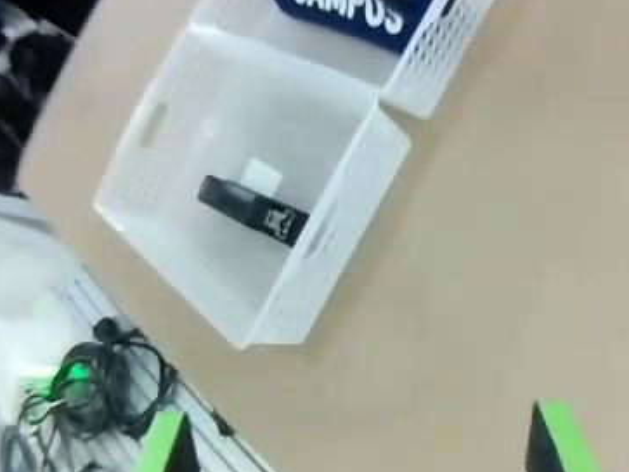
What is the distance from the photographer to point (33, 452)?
93.3cm

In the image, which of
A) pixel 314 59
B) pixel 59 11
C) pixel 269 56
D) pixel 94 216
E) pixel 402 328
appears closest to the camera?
pixel 402 328

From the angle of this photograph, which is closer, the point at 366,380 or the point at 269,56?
the point at 366,380

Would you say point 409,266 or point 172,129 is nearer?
point 409,266

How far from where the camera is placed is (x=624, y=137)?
395 mm

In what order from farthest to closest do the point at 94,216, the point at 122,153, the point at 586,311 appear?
the point at 94,216, the point at 122,153, the point at 586,311

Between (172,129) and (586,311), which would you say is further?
(172,129)

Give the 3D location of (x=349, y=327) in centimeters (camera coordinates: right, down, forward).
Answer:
(2.7, 7.3, 49.8)

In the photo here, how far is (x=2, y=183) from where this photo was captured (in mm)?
2590

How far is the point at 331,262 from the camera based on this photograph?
49.7 cm

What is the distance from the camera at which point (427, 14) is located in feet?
1.406

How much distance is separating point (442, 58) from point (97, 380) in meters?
0.684

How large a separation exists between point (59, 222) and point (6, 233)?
4.507 feet

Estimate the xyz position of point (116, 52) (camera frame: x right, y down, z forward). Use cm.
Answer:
(-28.9, -26.5, 86.0)

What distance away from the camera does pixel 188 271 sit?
57.3 centimetres

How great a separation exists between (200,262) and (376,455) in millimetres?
264

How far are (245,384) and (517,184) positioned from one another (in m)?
0.292

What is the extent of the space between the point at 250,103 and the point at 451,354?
1.119 ft

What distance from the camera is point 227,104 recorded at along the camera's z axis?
65.9 cm

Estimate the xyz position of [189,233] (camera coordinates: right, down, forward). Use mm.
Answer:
(-130, -3, 646)

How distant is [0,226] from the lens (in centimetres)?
203.3

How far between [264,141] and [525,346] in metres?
0.327

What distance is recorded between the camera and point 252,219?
535 mm
